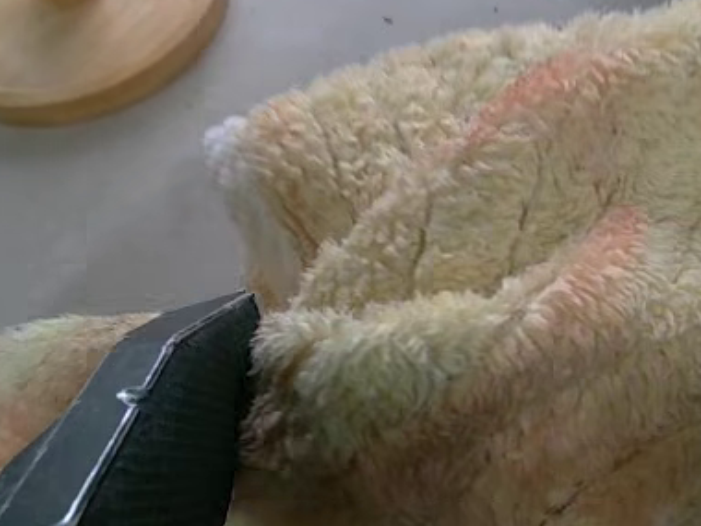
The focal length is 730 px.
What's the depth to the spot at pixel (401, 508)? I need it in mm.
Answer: The camera is 88 millimetres from the spot at pixel (401, 508).
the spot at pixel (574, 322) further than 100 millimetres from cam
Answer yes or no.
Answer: No.
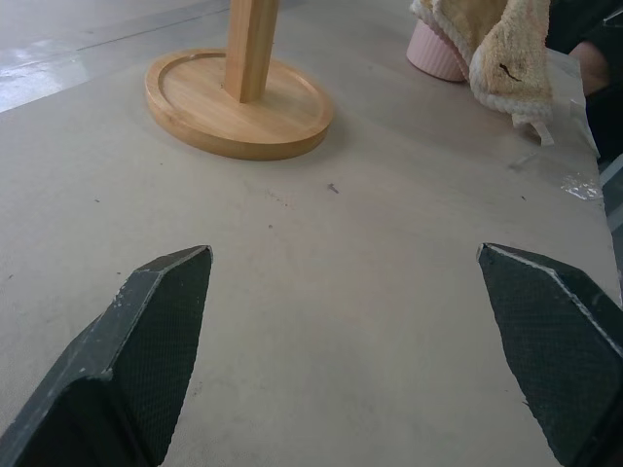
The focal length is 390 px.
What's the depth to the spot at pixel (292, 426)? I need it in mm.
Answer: The camera is 121 millimetres from the spot at pixel (292, 426).
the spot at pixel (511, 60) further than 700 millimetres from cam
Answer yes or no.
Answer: No.
